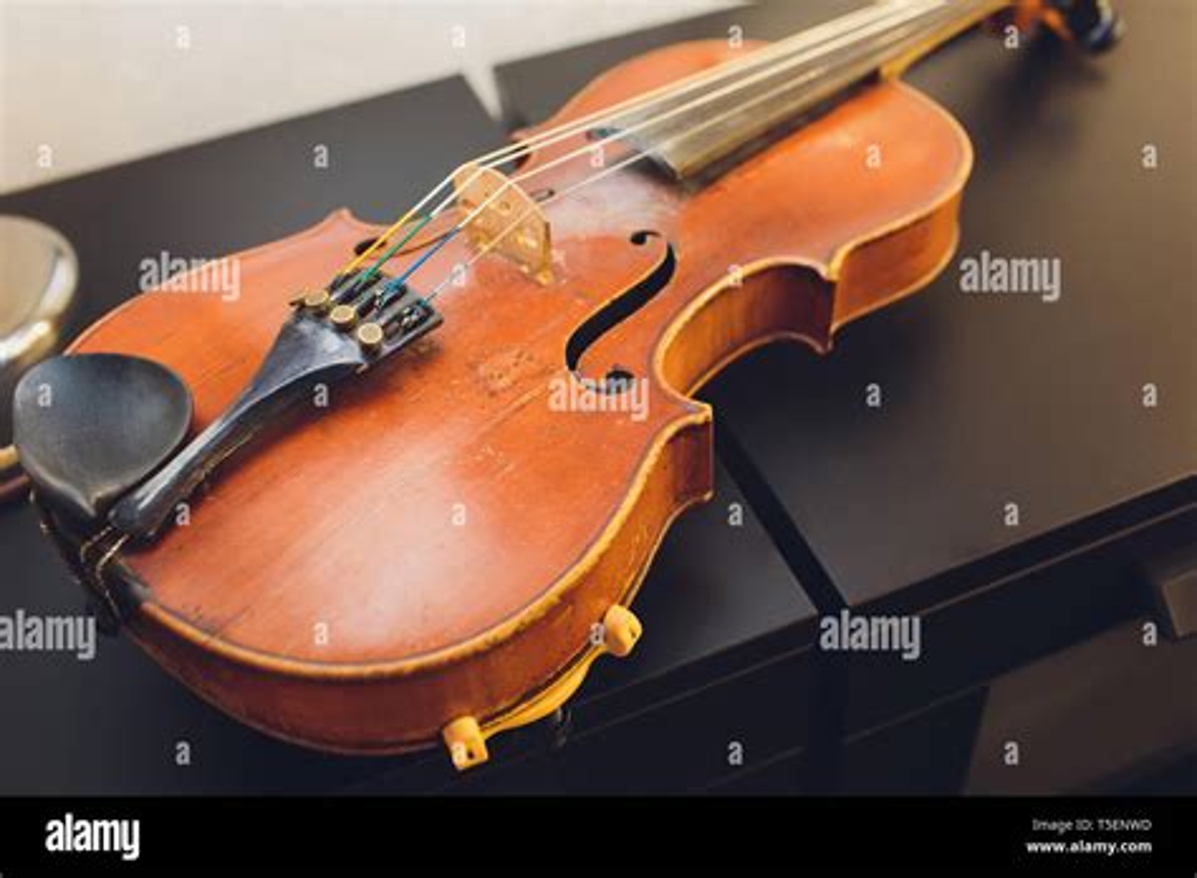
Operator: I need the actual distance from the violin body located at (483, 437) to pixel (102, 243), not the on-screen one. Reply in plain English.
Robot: In the real scene, the violin body located at (483, 437) and pixel (102, 243) are separated by 0.251 m, point to point.
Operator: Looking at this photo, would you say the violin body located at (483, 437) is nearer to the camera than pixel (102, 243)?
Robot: Yes.
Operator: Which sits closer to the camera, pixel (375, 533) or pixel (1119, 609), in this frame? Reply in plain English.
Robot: Of the two, pixel (375, 533) and pixel (1119, 609), the one nearest the camera is pixel (375, 533).
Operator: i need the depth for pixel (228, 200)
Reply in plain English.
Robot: Measured from the camera, pixel (228, 200) is 0.858 m away.
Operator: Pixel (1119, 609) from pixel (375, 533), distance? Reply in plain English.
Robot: A straight line from pixel (1119, 609) to pixel (375, 533) would be 0.308 m long.
